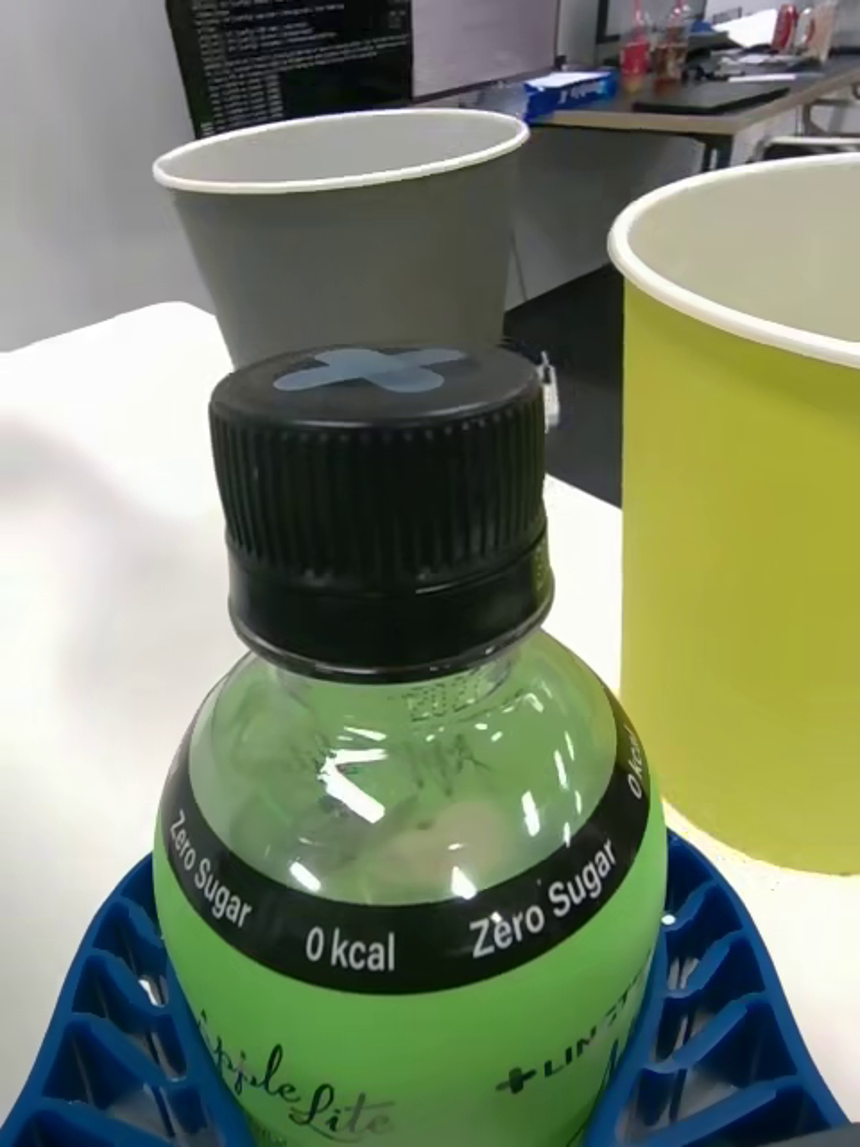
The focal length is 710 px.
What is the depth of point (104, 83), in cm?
144.8
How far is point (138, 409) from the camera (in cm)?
67.4
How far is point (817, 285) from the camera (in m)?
0.28
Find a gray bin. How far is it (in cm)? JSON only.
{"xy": [416, 224], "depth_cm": 33.6}
